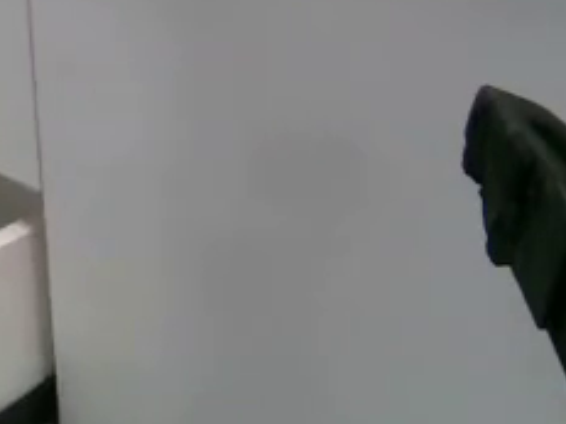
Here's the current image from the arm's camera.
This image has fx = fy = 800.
Q: Give me the range from the camera to the surface at (x=96, y=25). In centimeters, please. Round it. Leave out the unit.
A: 40
Q: Checking: how far is the surface at (x=528, y=386) from the surface at (x=109, y=351) (centimeters)? Round it. Leave out the unit.
A: 26
Q: What's the distance to the surface at (x=528, y=386) from the camera position (centimeters)? Round it. Leave out the unit.
A: 37
Q: Roughly how far is the surface at (x=40, y=292) from the surface at (x=464, y=273) in the actual scene (centimeters)? Round it. Leave out the unit.
A: 31
Q: Which is nearer to the camera, would you say: the surface at (x=40, y=292) or the surface at (x=464, y=273)?
A: surface at (x=464, y=273)
Q: Next: the surface at (x=109, y=351) or the surface at (x=297, y=37), which is closer to the camera?
A: surface at (x=297, y=37)
Q: Could you estimate how far the surface at (x=351, y=55) is from the camera (centimeters)? Round it. Leave out the unit.
A: 34
